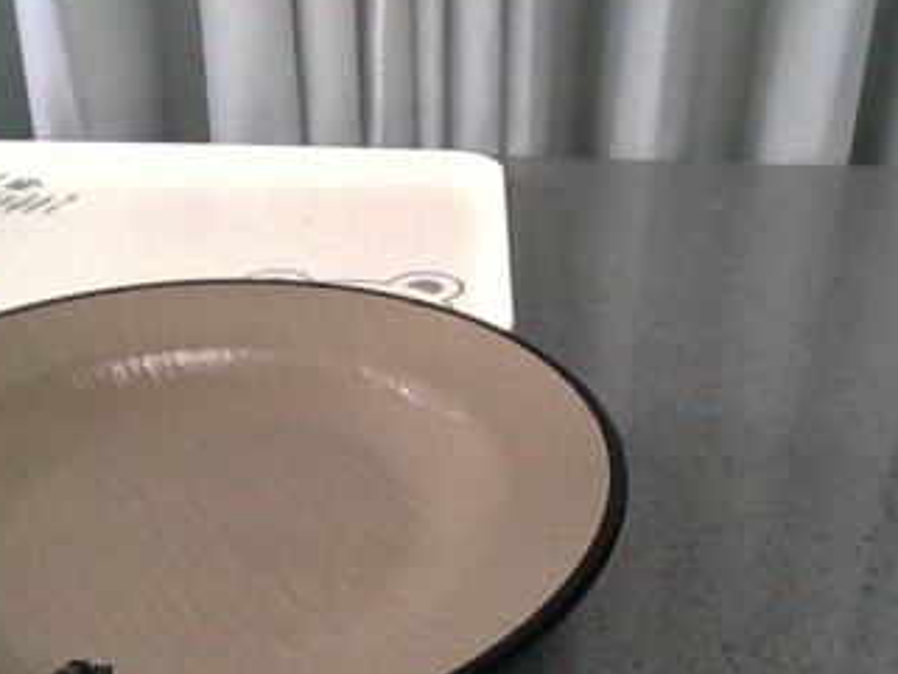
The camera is 8 inches above the table.
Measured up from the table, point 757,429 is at 0 inches.
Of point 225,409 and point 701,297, point 701,297 is lower.
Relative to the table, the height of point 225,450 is 1 inch.
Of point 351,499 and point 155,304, point 155,304 is higher.
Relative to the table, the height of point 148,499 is 1 inch.
